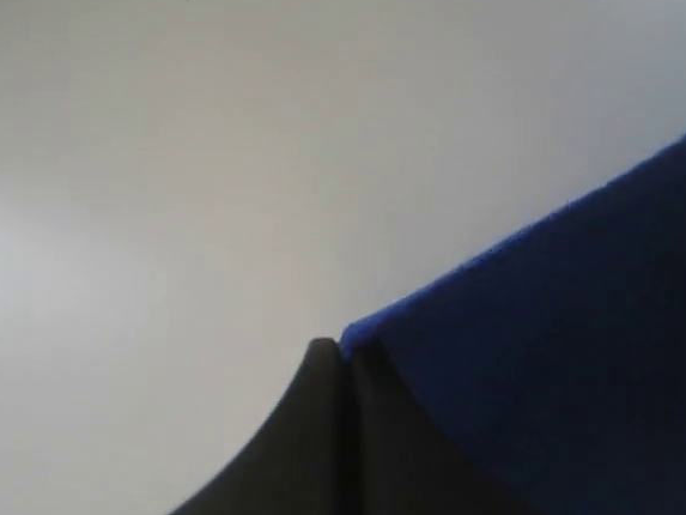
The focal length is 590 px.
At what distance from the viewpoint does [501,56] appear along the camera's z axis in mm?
254

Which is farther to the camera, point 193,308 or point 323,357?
point 193,308

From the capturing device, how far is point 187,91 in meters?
0.287

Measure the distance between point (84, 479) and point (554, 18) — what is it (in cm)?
27.7

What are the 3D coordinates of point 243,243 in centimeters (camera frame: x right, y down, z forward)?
(-4.4, -0.6, 26.0)

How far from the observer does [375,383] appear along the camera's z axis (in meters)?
0.096

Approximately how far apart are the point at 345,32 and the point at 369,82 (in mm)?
30

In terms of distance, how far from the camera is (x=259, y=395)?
0.241 meters

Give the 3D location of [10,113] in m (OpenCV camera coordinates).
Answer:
(-0.175, -0.076, 0.308)

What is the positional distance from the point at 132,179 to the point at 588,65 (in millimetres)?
211

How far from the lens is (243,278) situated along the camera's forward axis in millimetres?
256

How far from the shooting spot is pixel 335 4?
280 mm

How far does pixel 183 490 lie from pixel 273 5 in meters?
0.224

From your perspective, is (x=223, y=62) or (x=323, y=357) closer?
(x=323, y=357)

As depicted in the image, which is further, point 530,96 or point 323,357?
point 530,96

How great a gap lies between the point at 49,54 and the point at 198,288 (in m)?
0.163

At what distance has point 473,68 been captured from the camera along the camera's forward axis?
0.255 meters

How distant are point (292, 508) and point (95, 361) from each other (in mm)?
223

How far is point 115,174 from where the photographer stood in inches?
11.20

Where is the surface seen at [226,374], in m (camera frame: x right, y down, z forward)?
(-0.048, 0.048, 0.247)

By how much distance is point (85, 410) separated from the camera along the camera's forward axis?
0.258 metres
